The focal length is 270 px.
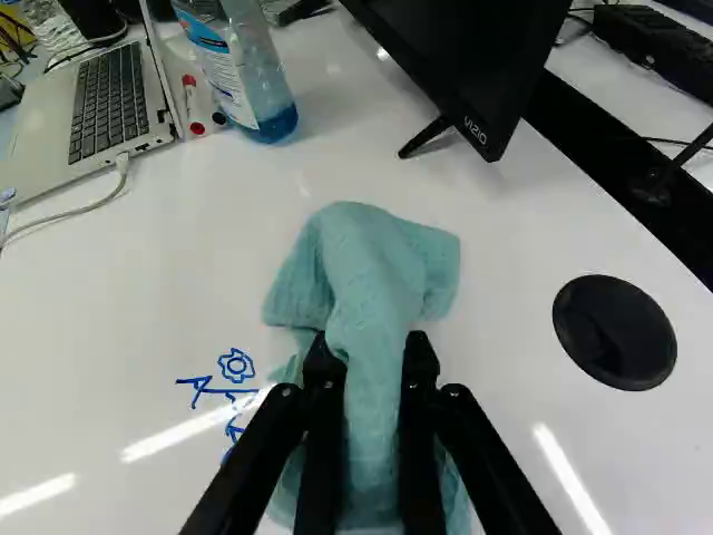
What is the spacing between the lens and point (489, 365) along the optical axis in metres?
0.196

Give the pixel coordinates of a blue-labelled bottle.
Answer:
(252, 84)

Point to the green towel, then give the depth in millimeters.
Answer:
[372, 261], 137 millimeters

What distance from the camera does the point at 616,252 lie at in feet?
0.752

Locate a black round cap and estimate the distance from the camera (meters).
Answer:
(614, 332), 0.199 meters

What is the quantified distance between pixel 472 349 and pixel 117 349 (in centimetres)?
28.9

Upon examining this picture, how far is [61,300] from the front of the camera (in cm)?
24.0

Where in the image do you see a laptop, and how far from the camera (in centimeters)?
[111, 105], 35.1 centimeters

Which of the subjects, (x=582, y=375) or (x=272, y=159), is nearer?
(x=582, y=375)

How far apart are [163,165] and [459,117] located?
1.090ft

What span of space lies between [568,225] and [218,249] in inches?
12.94

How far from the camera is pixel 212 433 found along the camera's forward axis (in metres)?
0.188

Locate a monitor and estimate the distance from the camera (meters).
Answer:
[467,55], 0.204 meters

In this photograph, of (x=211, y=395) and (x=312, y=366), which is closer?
(x=312, y=366)

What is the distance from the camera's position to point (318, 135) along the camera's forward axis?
317mm

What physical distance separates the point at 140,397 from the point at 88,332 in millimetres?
85

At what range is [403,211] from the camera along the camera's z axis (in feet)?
0.857

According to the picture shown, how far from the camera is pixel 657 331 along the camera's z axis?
0.197 metres

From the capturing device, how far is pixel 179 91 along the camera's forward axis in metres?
0.352

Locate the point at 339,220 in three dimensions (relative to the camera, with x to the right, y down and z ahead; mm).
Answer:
(-16, -33, 149)

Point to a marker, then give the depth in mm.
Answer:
[193, 105], 334 mm

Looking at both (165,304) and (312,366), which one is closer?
(312,366)

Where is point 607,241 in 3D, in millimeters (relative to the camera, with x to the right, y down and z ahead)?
(215, -33, 234)
